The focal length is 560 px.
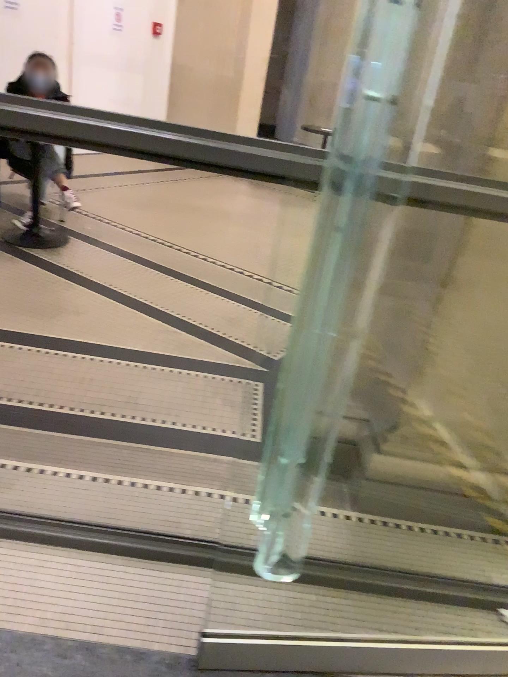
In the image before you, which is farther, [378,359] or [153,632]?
[378,359]

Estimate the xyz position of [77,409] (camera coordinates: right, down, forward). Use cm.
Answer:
(-46, 20, 145)

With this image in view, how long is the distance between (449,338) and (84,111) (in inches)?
48.8

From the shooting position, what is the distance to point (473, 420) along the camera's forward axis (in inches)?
73.8

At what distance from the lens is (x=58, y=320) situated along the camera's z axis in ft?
4.41

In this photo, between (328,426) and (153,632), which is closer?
(328,426)

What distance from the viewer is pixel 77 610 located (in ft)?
4.64

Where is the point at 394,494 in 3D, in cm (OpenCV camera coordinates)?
(48, 56, 193)

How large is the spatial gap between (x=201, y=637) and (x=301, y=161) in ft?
3.59

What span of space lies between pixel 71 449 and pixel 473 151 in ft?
5.10

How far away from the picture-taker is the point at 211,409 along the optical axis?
1.42 meters

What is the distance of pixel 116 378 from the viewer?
1396 millimetres

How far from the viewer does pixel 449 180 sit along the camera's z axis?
1173mm

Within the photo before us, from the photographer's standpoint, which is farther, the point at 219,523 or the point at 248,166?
the point at 219,523

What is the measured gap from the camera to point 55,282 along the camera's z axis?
1.33 m

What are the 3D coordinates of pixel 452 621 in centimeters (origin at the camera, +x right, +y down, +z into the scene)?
(56, 81, 157)

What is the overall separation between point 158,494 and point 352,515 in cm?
66

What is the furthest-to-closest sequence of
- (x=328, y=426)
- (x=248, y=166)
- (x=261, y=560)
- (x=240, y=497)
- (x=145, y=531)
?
(x=240, y=497)
(x=145, y=531)
(x=261, y=560)
(x=248, y=166)
(x=328, y=426)

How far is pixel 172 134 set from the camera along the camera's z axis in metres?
1.14

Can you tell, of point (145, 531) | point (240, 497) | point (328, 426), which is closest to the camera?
point (328, 426)

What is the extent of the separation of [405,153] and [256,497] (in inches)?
34.6

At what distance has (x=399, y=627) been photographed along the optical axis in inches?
59.5

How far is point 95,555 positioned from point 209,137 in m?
1.17
